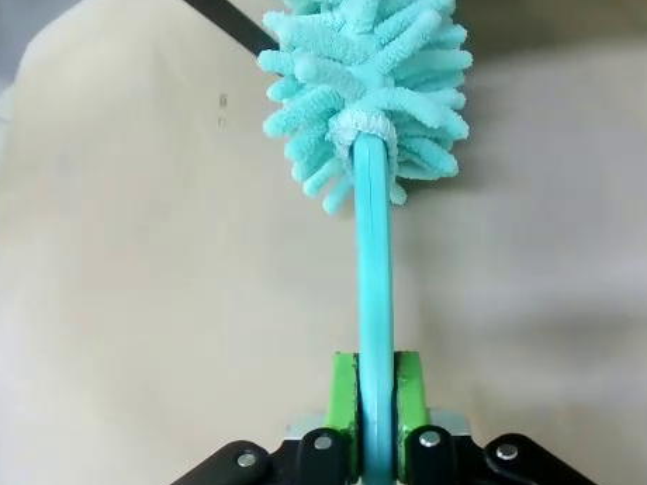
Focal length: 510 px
straight-line distance the teal duster at x=366, y=69 to the surface at x=45, y=162:
41.6 centimeters
the surface at x=221, y=225 distance to camera:
29.1 centimeters
the teal duster at x=366, y=69 z distance from camera:
14.8 centimeters
depth of the surface at x=629, y=346:
16.3 centimeters
the surface at x=545, y=100 depth from viewpoint:
19.6 centimeters
closest to lens, the surface at x=452, y=184 or the surface at x=73, y=127:
The surface at x=452, y=184
